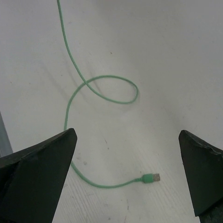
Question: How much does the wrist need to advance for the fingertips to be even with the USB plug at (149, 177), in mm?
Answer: approximately 34 mm

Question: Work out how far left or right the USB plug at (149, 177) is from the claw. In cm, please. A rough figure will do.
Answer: right 3 cm

